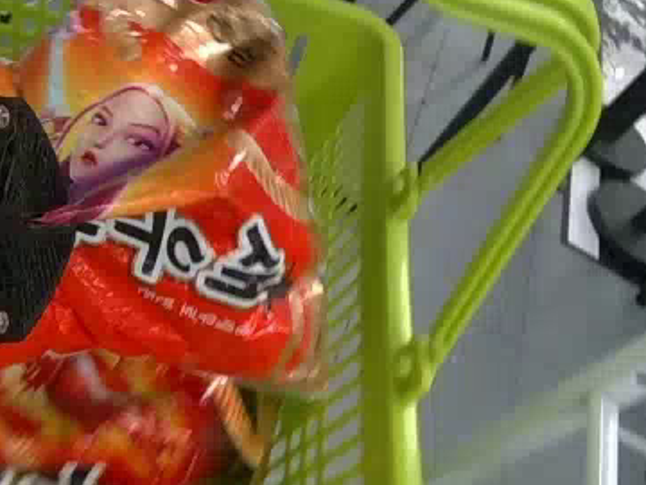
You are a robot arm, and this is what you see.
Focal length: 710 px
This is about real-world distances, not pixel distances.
- direct distance the spot at pixel 487,352–the spot at pixel 395,124: 1347mm.
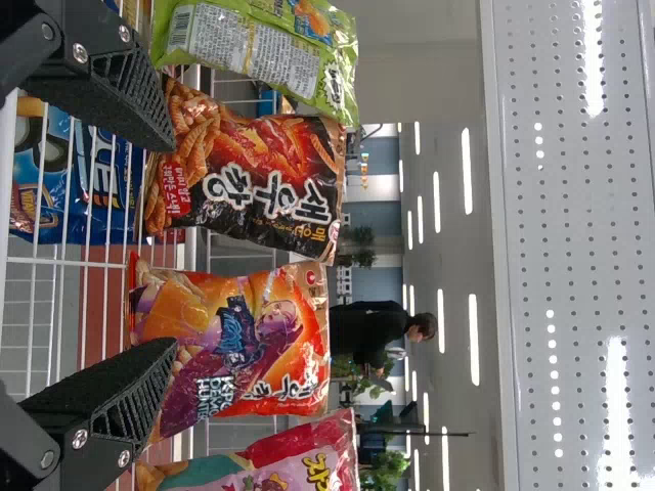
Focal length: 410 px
- direct distance the spot at pixel 606,236–the spot at pixel 634,317: 87mm.
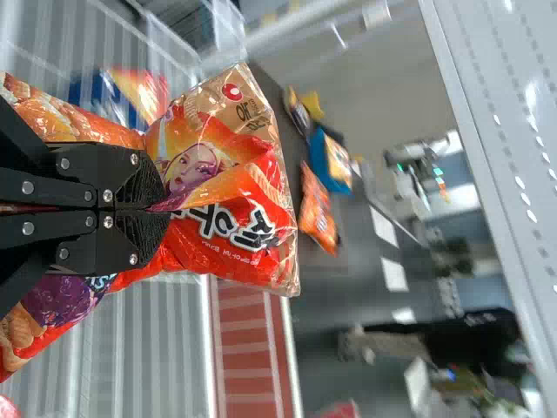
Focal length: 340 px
- direct distance the spot at pixel 406,123–the spot at pixel 148,84: 1663mm.
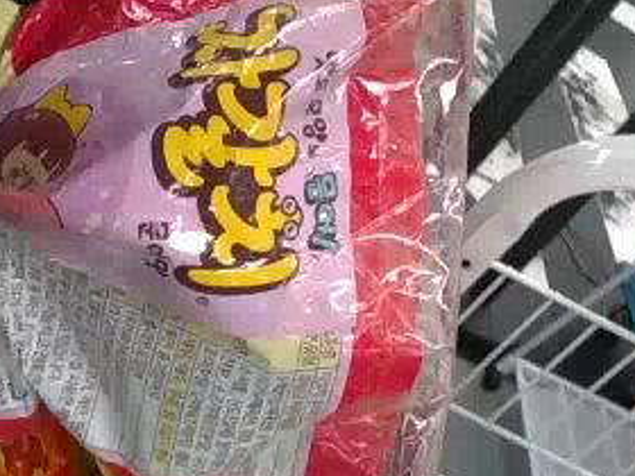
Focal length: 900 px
- direct distance the spot at pixel 193,139–the spot at pixel 427,139: 38mm.
